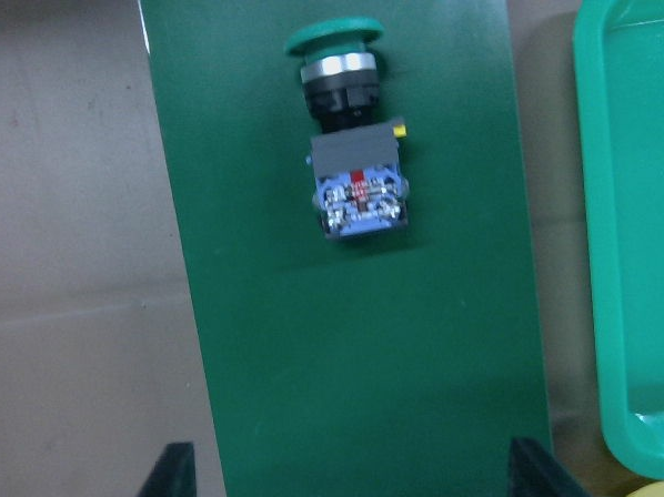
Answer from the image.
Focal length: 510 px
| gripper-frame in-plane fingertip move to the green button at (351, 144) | 0.003 metres to the right and 0.102 metres up |
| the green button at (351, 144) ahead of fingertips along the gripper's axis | 0.046 metres |
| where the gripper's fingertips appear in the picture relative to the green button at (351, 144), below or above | below |
